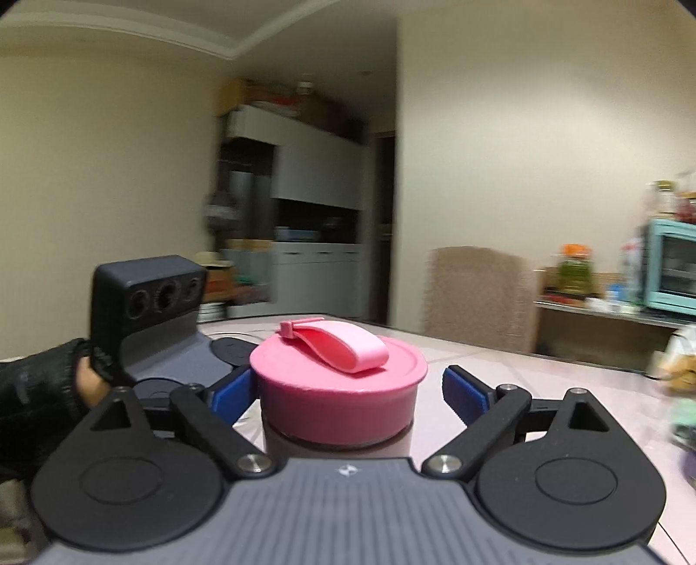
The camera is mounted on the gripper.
1. Between the cap at (339, 391) and pixel (100, 192), which is at greater depth?
a) pixel (100, 192) b) the cap at (339, 391)
a)
2. 60 millimeters: is pixel (339, 353) farther than that from the camera?
a) Yes b) No
a)
3. Distance from camera to pixel (356, 479): does it exceed 30 millimeters?
a) No b) Yes
b)
4. Give me the depth of pixel (572, 160).
a) 1021 millimeters b) 2058 millimeters c) 507 millimeters d) 4150 millimeters
a)
